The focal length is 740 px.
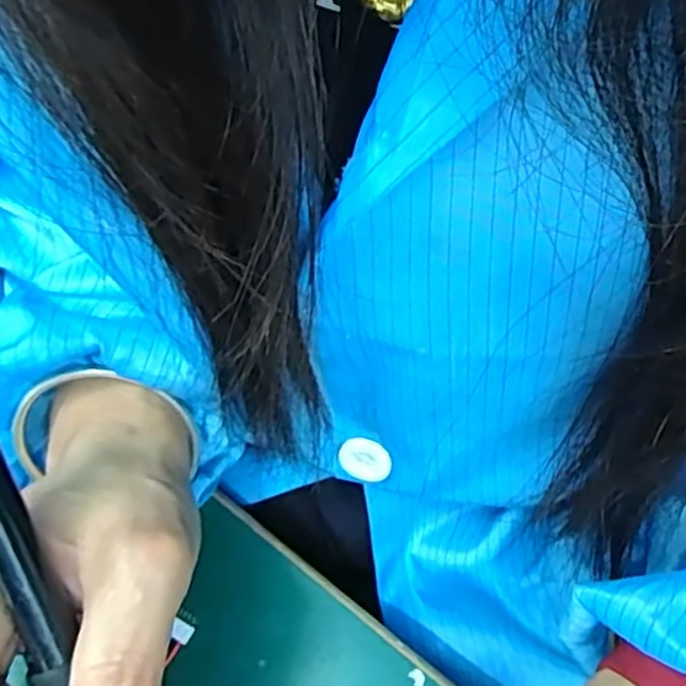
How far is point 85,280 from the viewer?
0.302 meters

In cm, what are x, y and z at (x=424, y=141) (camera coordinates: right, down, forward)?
(1.9, -4.4, 15.2)

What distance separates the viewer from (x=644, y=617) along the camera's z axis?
0.682ft

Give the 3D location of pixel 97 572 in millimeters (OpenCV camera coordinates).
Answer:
(-61, 58, 212)

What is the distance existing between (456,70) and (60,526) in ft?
0.535

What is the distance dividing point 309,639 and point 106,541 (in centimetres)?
9.6

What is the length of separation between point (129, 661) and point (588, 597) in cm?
13.0

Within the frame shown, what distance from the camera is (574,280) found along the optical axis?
0.592 feet

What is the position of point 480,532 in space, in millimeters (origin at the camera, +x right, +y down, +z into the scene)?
(61, 77, 308)

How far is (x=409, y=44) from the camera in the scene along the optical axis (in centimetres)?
14.2

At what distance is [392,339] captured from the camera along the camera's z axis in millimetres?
209

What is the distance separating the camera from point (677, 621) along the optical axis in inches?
7.85

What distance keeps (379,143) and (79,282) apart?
0.595 feet

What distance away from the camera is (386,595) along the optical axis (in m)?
0.330

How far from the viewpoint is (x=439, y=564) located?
0.320 m

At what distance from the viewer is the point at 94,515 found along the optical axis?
0.736 feet

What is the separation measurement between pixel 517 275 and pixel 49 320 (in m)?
0.158
